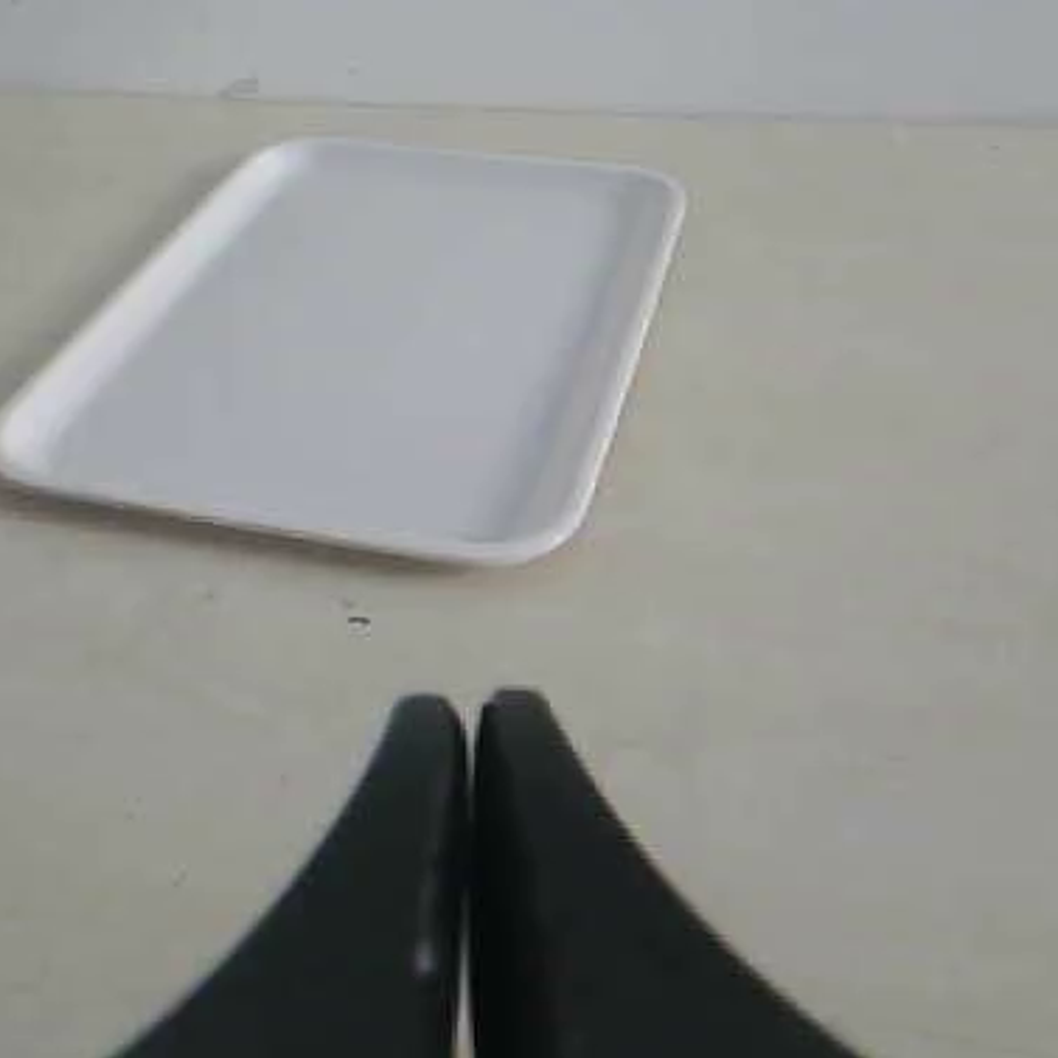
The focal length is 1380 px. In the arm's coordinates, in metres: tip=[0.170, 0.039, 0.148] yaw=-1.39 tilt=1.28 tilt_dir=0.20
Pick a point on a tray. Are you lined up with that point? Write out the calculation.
Tray: pixel (357, 346)
Going straight down, the gripper lands: below the image
Error right in the image ≈ -0.048 m
Error up in the image ≈ 0.336 m
Image right, in the arm's axes = (cos(yaw), sin(yaw)) = (cos(-1.39), sin(-1.39)) = (0.180, -0.984)
Image up, in the arm's axes = (-sin(yaw), cos(yaw)) = (0.984, 0.180)
Move = error right · image right + error up · image up = -0.048 · (0.180, -0.984) + 0.336 · (0.984, 0.180) = (0.322, 0.108) m
New position = tip + move = (0.170, 0.039) + (0.322, 0.108) = (0.492, 0.147) m
Distance to move = √(0.322² + 0.108²) = 0.340 m
Lined up (within 0.02 m)? 0.340 ≥ 0.02, so no
